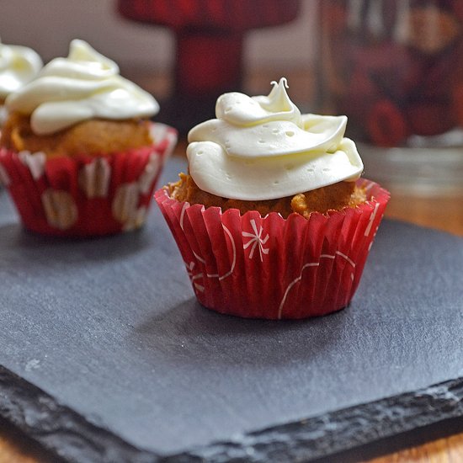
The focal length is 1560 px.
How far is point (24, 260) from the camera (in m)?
0.532
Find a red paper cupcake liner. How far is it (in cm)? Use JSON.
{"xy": [274, 255], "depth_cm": 46.7}
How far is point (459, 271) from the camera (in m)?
0.512
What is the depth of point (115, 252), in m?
0.546
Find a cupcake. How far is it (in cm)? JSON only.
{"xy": [273, 210], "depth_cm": 46.5}
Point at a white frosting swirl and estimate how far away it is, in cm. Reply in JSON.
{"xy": [269, 148], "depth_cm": 46.5}
